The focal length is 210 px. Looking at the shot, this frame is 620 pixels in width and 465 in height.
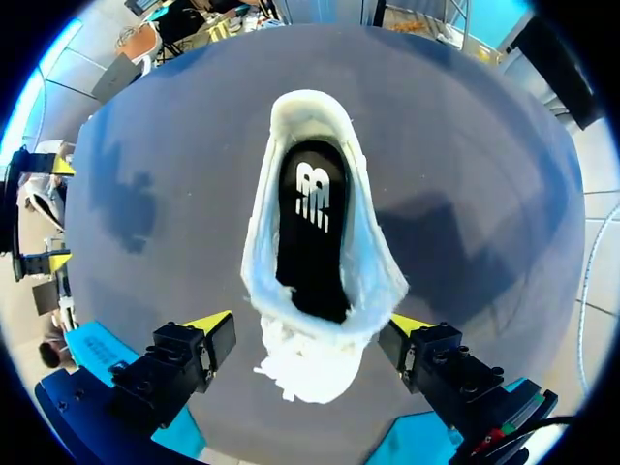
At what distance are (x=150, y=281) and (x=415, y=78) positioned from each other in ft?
1.62

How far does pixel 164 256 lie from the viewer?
0.24m

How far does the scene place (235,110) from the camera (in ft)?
0.72

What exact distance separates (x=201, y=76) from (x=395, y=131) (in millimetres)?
315

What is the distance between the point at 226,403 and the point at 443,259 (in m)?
0.40

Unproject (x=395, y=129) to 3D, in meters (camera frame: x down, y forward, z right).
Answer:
(-0.124, 0.198, 0.101)

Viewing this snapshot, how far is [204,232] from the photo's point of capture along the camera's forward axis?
0.23 meters

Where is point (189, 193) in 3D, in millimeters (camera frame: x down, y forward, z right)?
(-58, 233, -157)

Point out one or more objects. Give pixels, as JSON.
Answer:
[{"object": "black insole", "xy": [310, 223]}]

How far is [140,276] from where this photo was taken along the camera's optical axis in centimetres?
25.4

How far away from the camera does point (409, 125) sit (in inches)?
7.70

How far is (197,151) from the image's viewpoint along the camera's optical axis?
22.9cm

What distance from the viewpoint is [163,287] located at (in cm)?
24.8

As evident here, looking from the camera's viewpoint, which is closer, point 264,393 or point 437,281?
point 437,281

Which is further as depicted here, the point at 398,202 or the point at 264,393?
the point at 264,393

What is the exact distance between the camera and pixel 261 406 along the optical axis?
0.24 meters

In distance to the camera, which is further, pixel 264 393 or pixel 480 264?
pixel 264 393

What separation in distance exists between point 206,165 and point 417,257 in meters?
0.28
